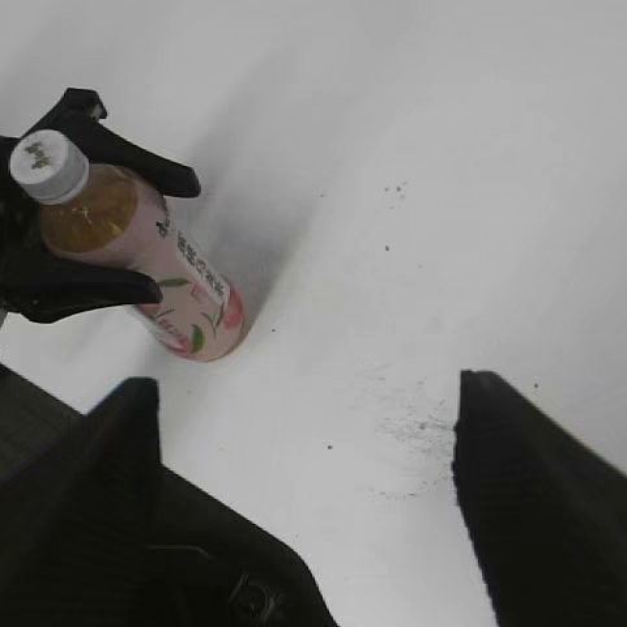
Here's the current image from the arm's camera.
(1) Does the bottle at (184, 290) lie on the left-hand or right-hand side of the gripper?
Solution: Left
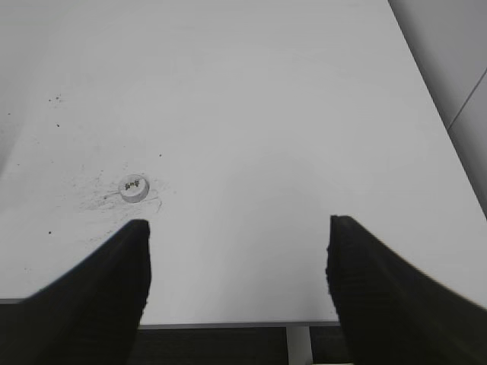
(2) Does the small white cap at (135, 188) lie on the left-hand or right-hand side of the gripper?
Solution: Left
